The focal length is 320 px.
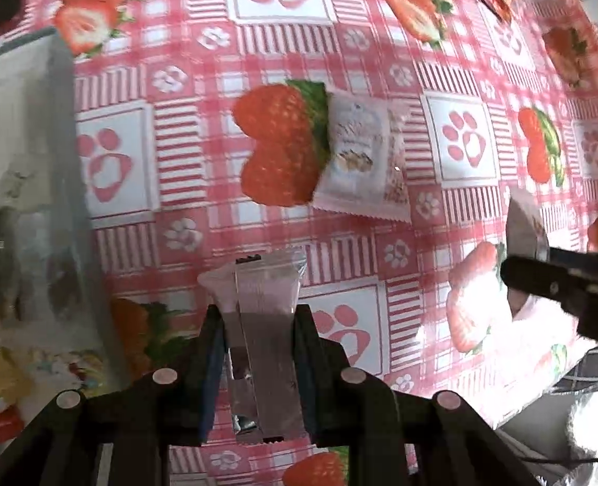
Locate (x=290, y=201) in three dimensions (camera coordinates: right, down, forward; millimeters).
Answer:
(-5, -24, 182)

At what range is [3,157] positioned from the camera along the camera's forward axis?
131 millimetres

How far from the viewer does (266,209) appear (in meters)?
0.179

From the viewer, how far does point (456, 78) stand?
21.5cm

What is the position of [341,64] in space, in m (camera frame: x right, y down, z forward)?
(0.031, -0.118, 0.189)

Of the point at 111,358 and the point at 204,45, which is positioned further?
the point at 204,45

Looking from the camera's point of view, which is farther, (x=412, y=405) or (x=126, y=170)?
(x=126, y=170)

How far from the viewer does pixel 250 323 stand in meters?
0.111

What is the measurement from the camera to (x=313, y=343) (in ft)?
0.314

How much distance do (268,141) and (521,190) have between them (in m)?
0.153

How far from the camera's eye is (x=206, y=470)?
0.172 m

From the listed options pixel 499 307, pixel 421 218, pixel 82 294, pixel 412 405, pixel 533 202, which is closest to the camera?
pixel 412 405

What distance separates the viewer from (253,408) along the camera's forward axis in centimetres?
10.9

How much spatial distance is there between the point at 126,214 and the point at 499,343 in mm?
299

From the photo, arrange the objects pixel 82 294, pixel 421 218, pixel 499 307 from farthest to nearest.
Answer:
pixel 499 307
pixel 421 218
pixel 82 294

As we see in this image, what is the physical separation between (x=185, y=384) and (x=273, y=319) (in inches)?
1.74

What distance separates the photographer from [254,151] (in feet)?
0.578

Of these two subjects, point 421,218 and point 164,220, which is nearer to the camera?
point 164,220

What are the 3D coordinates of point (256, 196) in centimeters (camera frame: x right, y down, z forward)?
(-2.4, -2.6, 17.7)

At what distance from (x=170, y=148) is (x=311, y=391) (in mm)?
146

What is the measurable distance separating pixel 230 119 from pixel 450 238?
16.7 cm

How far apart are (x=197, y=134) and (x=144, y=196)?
0.046 metres

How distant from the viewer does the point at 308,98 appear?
184 millimetres
